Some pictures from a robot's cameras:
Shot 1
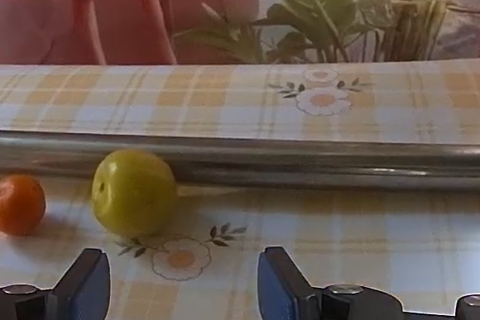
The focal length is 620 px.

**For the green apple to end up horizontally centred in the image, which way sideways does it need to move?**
right

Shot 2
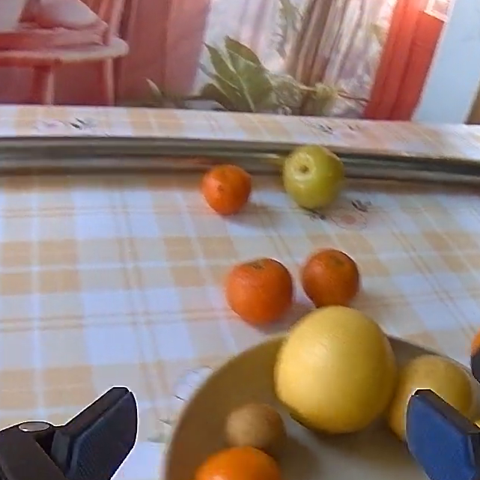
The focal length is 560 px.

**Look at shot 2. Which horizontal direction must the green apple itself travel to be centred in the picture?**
left

